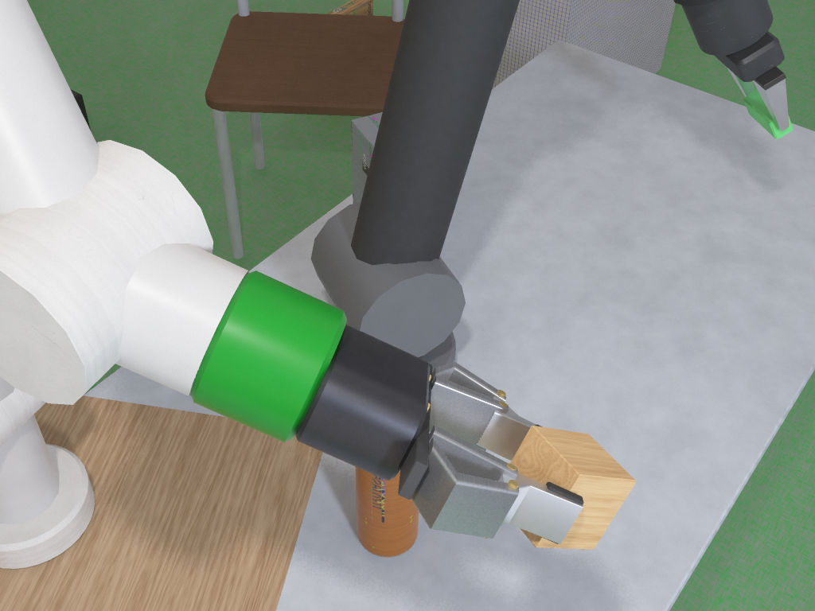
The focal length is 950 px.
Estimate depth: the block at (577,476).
43 cm.

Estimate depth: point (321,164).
268 cm.

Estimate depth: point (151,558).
81 cm.

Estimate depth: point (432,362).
93 cm.

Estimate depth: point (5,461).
74 cm.

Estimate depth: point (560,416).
93 cm.

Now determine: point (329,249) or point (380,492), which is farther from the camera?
Point (329,249).

